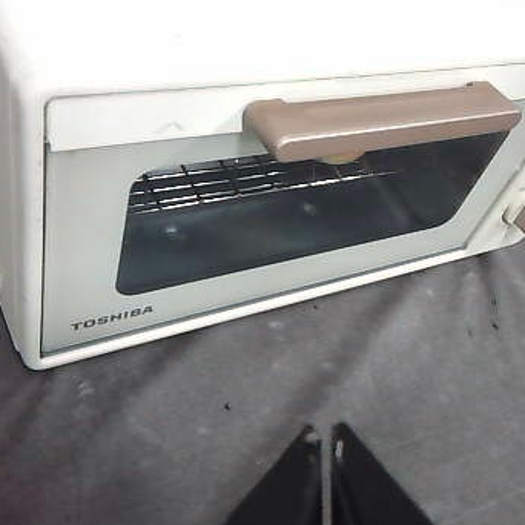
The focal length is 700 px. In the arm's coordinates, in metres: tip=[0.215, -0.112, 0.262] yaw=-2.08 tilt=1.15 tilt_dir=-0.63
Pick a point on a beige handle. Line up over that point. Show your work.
Beige handle: pixel (335, 131)
Going straight down, the gripper lands: below the picture
Gap right in the picture ~ 0.014 m
Gap up in the picture ~ 0.161 m
Picture right, in the arm's axes = (cos(yaw), sin(yaw)) = (cos(-2.08), sin(-2.08)) = (-0.487, -0.873)
Picture up, in the arm's axes = (-sin(yaw), cos(yaw)) = (0.873, -0.487)
Move = gap right * picture right + gap up * picture up = 0.014 * (-0.487, -0.873) + 0.161 * (0.873, -0.487) = (0.134, -0.091) m
Goal = tip + move = (0.215, -0.112) + (0.134, -0.091) = (0.349, -0.203) m
Distance to move = sqrt(0.134**2 + (-0.091)**2) = 0.162 m
Lined up already (within 0.02 m)? 0.162 >= 0.02, so no
